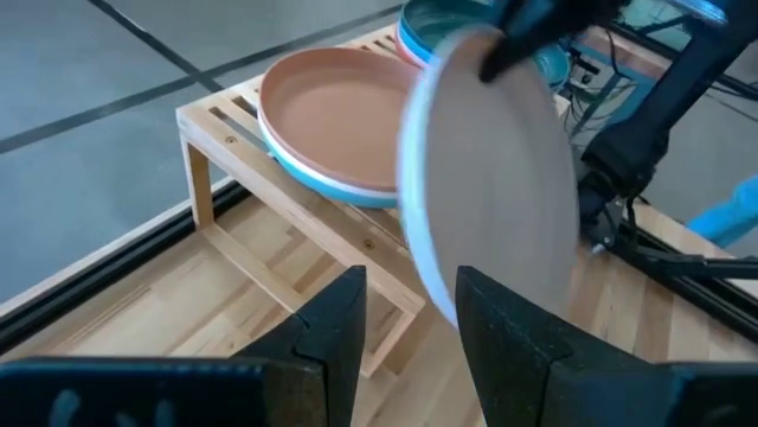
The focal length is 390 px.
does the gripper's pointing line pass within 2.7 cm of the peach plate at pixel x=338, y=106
No
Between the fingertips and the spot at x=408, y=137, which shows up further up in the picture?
The spot at x=408, y=137.
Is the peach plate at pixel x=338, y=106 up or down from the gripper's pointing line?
Up.
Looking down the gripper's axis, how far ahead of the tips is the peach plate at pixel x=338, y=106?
Roughly 25.8 cm.
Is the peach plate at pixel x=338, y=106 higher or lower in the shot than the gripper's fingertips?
Higher.
